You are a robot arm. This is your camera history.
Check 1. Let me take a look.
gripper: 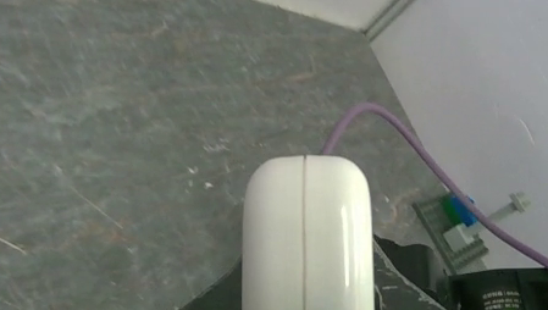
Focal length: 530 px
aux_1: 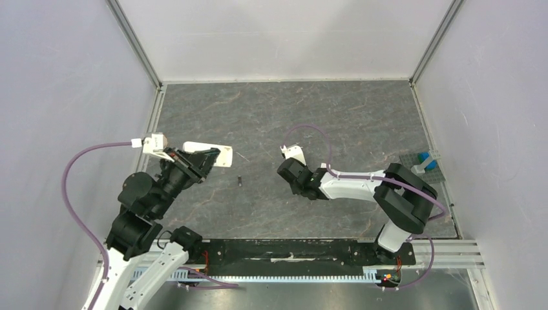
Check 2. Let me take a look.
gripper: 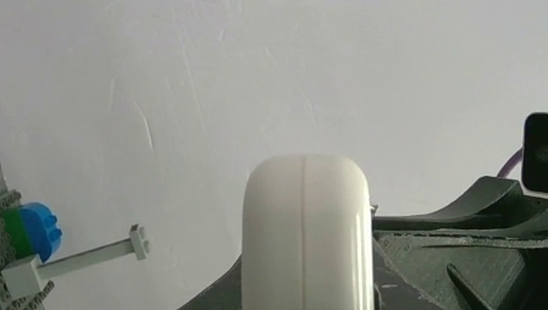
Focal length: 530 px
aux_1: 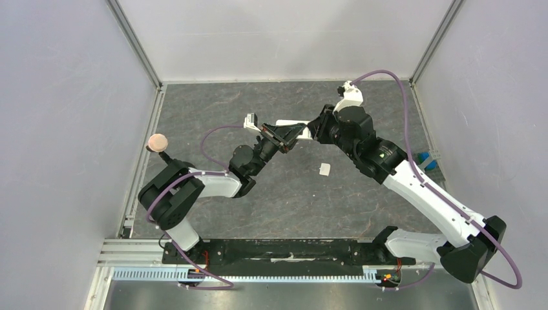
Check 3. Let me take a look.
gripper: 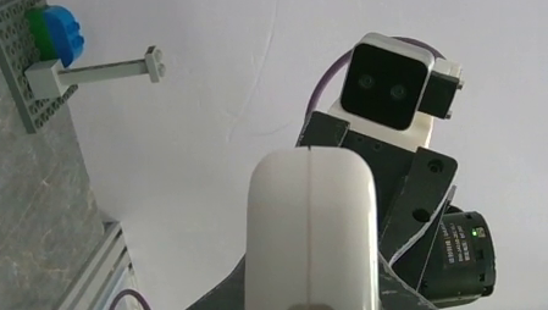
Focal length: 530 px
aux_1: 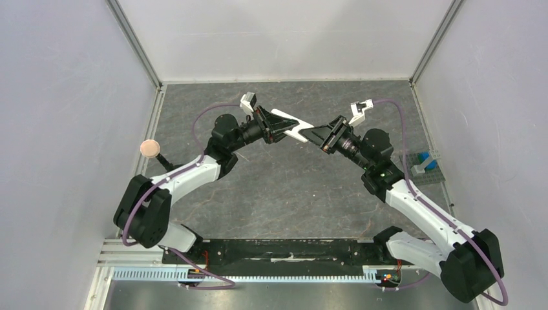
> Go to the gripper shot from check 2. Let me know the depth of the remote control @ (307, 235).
It's about 2.6 inches away.
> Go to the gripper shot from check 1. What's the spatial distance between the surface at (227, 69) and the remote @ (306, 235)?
27.1 inches or so.
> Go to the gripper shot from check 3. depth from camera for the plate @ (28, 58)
That's 23.1 inches.
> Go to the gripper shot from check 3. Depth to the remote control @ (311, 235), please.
It's 2.5 inches away.
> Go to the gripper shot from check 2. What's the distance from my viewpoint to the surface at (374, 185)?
Estimated at 28.0 inches.
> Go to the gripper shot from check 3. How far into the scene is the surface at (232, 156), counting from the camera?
Roughly 29.6 inches.
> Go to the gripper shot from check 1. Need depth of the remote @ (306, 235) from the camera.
2.9 inches.
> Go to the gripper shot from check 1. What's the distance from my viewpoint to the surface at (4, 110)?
It's about 20.2 inches away.
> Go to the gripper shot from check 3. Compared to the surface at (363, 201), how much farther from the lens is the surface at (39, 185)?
Depth difference is 21.0 inches.
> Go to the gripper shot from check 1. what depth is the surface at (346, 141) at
The camera is 32.5 inches from the surface at (346, 141).
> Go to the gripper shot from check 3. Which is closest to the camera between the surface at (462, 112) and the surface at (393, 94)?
That would be the surface at (393, 94).
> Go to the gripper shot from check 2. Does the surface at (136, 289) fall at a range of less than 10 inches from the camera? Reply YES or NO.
NO.
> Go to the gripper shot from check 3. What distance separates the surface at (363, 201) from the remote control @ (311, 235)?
roughly 0.3 inches
